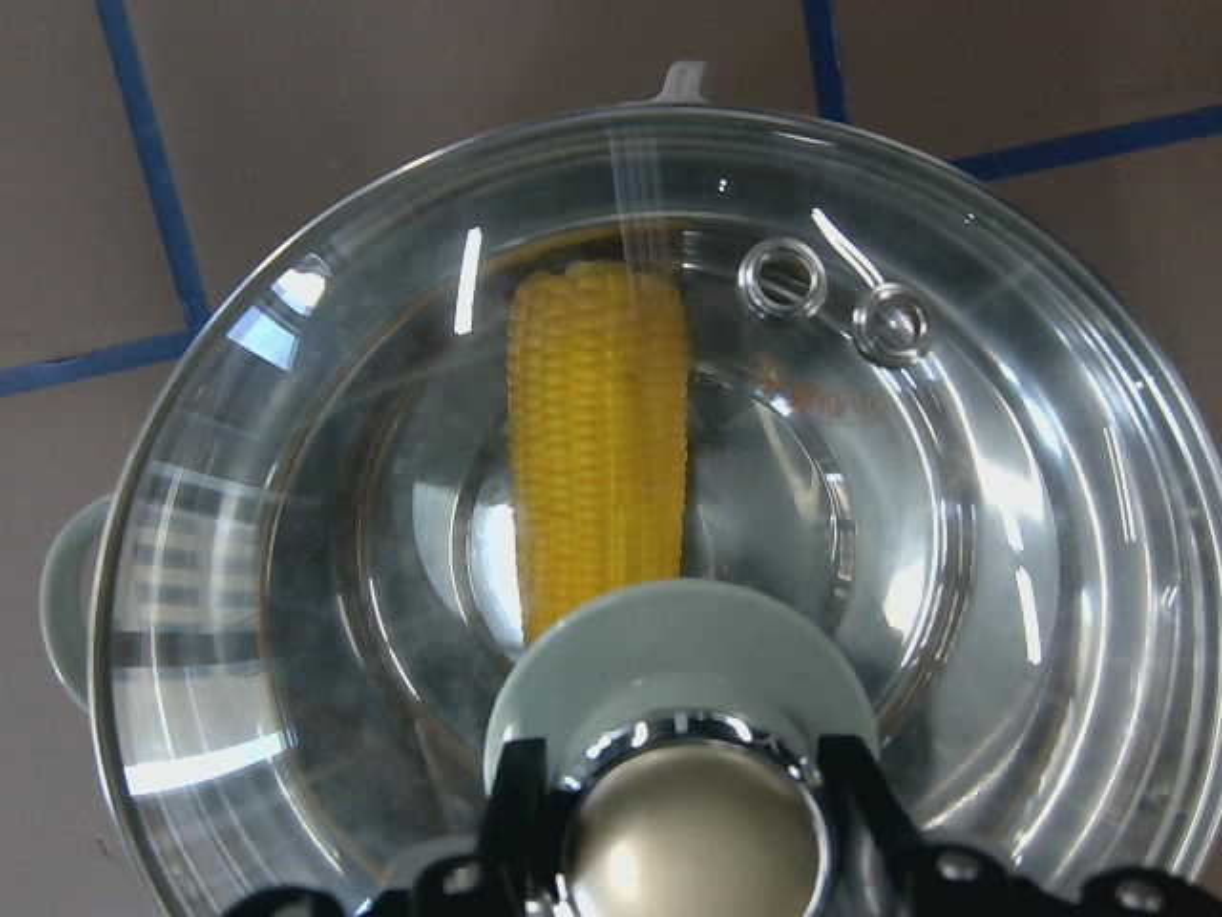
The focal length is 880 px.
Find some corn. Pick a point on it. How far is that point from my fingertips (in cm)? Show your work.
Where the fingertips would meet: pixel (682, 784), depth ≈ 16.0 cm
Corn: pixel (596, 333), depth ≈ 23.3 cm
Ahead = object depth - fingertip depth = 23.3 - 16.0 = 7.3 cm
Right of the fingertips ≈ -1.8 cm
Down from the fingertips ≈ -9.2 cm
Straight-line distance = √(ahead² + right² + down²) = √(7.3² + (-1.8)² + (-9.2)²) = 11.9 cm
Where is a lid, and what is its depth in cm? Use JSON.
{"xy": [948, 457], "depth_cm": 25.1}
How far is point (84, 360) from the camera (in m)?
0.328
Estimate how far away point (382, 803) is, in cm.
25.0
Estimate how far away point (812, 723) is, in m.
0.153
